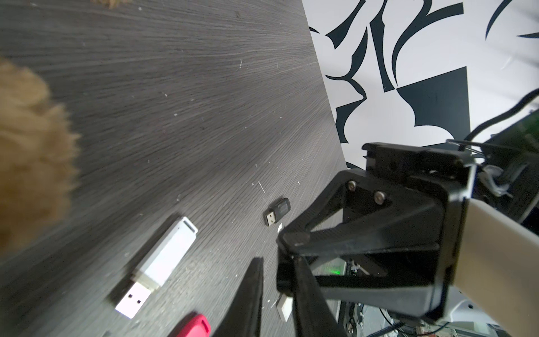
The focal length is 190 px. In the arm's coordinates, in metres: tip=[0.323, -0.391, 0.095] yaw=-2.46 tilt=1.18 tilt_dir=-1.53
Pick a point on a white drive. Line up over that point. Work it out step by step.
White drive: pixel (163, 262)
Going straight down, the gripper lands at: (274, 268)
Offset right in the image ≈ -0.021 m
Offset up in the image ≈ 0.001 m
Image right, in the arm's axes = (cos(yaw), sin(yaw)) = (cos(-2.46), sin(-2.46)) = (-0.777, -0.630)
Image up, in the arm's axes = (-sin(yaw), cos(yaw)) = (0.630, -0.777)
Move = offset right * image right + offset up * image up = -0.021 * (-0.777, -0.630) + 0.001 * (0.630, -0.777) = (0.017, 0.012) m
Target = tip + move = (0.323, -0.391) + (0.017, 0.012) = (0.340, -0.379) m
Length of the move = sqrt(0.017^2 + 0.012^2) = 0.021 m
Already lined up (within 0.02 m)? 0.021 >= 0.02, so no
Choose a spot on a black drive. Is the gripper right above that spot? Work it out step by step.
Black drive: pixel (277, 211)
Going straight down, the gripper lands at: (274, 268)
Offset right in the image ≈ 0.107 m
Offset up in the image ≈ 0.042 m
Image right, in the arm's axes = (cos(yaw), sin(yaw)) = (cos(-2.46), sin(-2.46)) = (-0.777, -0.630)
Image up, in the arm's axes = (-sin(yaw), cos(yaw)) = (0.630, -0.777)
Move = offset right * image right + offset up * image up = 0.107 * (-0.777, -0.630) + 0.042 * (0.630, -0.777) = (-0.057, -0.100) m
Target = tip + move = (0.323, -0.391) + (-0.057, -0.100) = (0.266, -0.491) m
Length of the move = sqrt((-0.057)^2 + (-0.100)^2) = 0.115 m
Lined up (within 0.02 m)? 0.115 >= 0.02, so no
